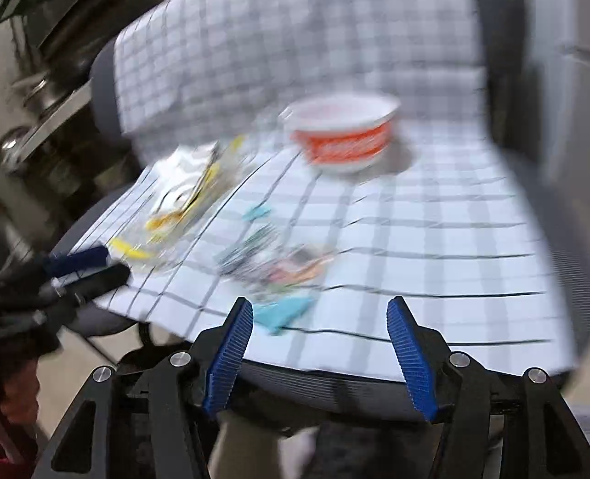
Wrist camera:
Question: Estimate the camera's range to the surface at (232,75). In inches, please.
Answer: 15.9 in

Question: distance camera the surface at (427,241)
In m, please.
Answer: 0.226 m

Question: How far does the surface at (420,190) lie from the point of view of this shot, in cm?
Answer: 28.1 cm

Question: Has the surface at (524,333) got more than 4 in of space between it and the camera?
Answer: Yes

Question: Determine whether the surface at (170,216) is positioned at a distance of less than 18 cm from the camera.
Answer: No

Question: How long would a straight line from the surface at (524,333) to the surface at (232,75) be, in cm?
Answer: 50.3 cm

